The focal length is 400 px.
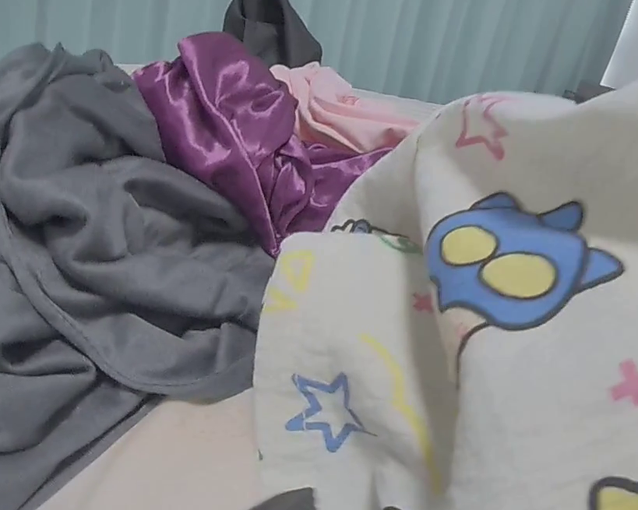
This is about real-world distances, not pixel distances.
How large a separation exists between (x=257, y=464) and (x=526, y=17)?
5.877 feet

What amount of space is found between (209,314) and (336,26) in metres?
1.345

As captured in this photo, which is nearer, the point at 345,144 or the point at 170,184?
the point at 170,184

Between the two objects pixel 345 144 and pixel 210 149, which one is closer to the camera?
pixel 210 149

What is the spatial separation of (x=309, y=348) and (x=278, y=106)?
0.489 ft

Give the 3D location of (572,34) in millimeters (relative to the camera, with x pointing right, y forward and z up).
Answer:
(1034, 1445, 1037)

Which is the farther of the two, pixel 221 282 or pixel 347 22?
pixel 347 22

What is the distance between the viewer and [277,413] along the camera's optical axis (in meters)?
0.124

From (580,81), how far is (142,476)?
2.138 m

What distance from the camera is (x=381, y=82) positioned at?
4.554ft

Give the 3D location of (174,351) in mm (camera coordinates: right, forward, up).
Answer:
(-51, 145, -32)

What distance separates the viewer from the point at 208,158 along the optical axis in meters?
0.200

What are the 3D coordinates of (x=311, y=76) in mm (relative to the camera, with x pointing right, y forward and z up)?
(-11, 288, 126)

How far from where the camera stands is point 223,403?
0.138m

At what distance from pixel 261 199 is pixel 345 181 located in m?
0.049

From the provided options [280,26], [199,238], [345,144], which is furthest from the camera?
[280,26]

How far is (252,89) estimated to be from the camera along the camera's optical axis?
21.9cm

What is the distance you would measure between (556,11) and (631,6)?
460 millimetres

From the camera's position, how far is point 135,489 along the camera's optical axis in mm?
106

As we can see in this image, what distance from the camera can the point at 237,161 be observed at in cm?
20.1

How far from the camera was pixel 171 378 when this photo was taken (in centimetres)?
13.8

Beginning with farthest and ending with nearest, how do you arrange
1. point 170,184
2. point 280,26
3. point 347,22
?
point 347,22 > point 280,26 > point 170,184

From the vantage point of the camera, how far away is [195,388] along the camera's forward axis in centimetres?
13.6
